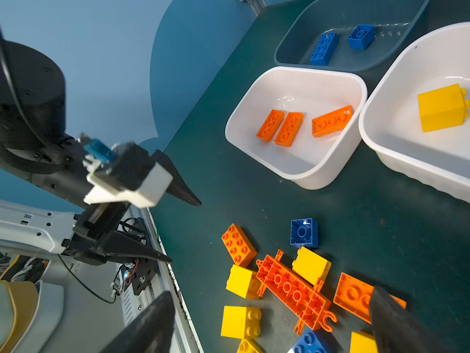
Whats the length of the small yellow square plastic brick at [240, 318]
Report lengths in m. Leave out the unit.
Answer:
0.048
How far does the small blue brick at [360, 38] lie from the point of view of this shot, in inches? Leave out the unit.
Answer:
15.0
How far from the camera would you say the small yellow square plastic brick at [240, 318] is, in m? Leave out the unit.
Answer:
0.273
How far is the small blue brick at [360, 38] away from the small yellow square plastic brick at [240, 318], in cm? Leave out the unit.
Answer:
45.5
